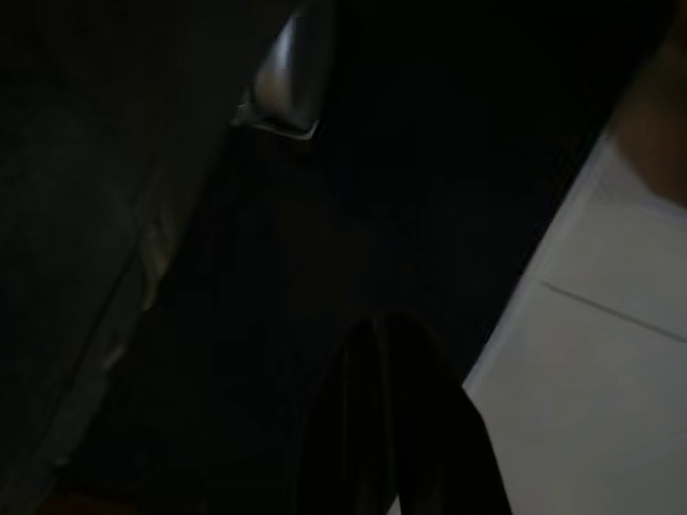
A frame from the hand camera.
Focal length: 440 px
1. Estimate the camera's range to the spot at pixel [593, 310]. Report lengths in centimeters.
65.7 cm
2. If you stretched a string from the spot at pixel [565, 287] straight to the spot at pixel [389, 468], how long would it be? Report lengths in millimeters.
657 mm
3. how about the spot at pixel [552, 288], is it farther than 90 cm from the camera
no
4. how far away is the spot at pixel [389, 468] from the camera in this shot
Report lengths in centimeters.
6.8 cm
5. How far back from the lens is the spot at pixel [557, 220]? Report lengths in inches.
24.3 in
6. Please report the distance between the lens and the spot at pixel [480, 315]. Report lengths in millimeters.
626 mm
